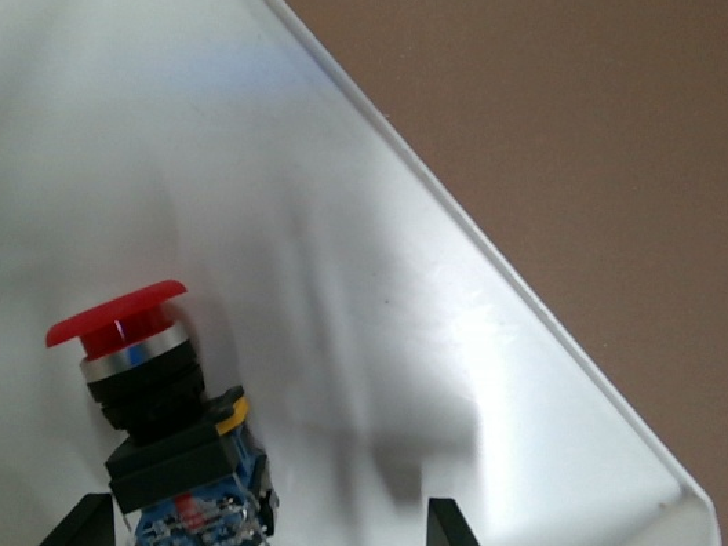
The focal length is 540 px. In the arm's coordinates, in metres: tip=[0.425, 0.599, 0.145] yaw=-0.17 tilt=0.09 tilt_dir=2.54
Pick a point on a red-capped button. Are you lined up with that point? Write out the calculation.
Red-capped button: at (150, 397)
Going straight down, the gripper lands at: (275, 510)
Gap right in the image ≈ -0.028 m
Gap up in the image ≈ 0.041 m
Image right, in the arm's axes = (cos(yaw), sin(yaw)) = (cos(-0.17), sin(-0.17)) = (0.986, -0.169)
Image up, in the arm's axes = (-sin(yaw), cos(yaw)) = (0.169, 0.986)
Move = gap right * image right + gap up * image up = -0.028 * (0.986, -0.169) + 0.041 * (0.169, 0.986) = (-0.021, 0.045) m
Target = tip + move = (0.425, 0.599) + (-0.021, 0.045) = (0.404, 0.644) m
Length of the move = sqrt((-0.021)^2 + 0.045^2) = 0.050 m
Lined up (within 0.02 m)? 0.050 >= 0.02, so no
